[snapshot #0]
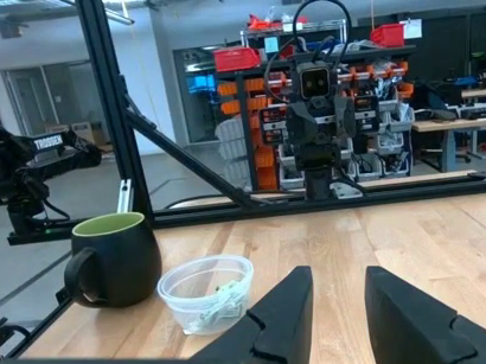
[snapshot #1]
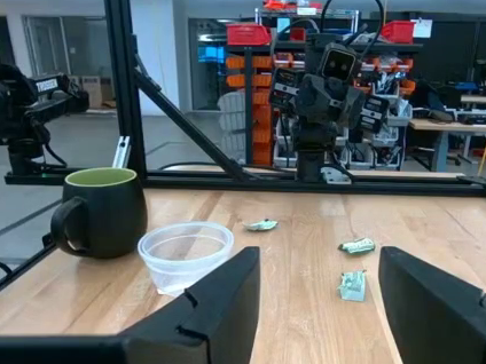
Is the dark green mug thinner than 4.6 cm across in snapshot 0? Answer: No
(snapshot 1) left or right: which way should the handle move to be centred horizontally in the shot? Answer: right
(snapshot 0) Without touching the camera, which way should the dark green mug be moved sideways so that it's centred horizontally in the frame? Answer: right
